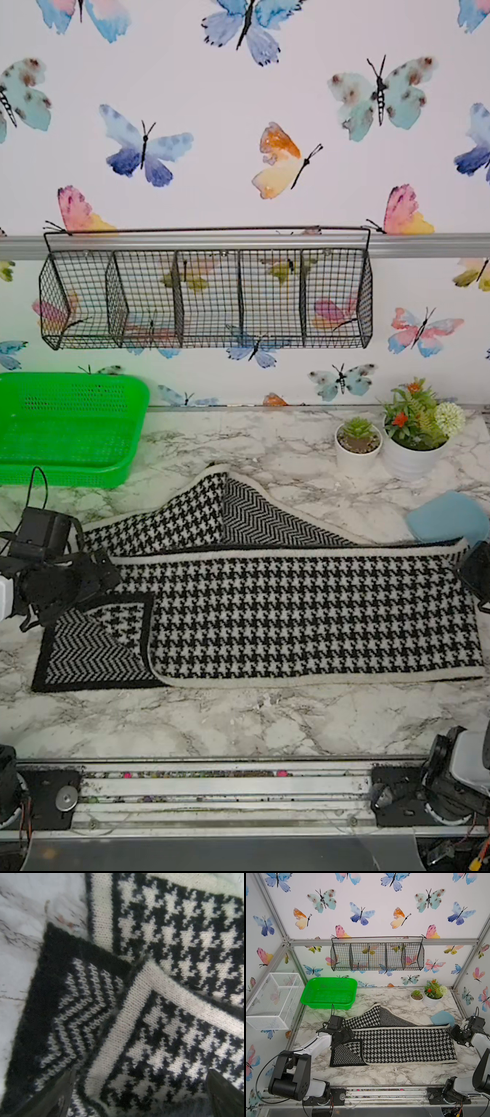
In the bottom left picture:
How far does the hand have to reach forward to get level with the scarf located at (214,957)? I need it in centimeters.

5.8

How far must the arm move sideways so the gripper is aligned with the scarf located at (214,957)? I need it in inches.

right: 2.7

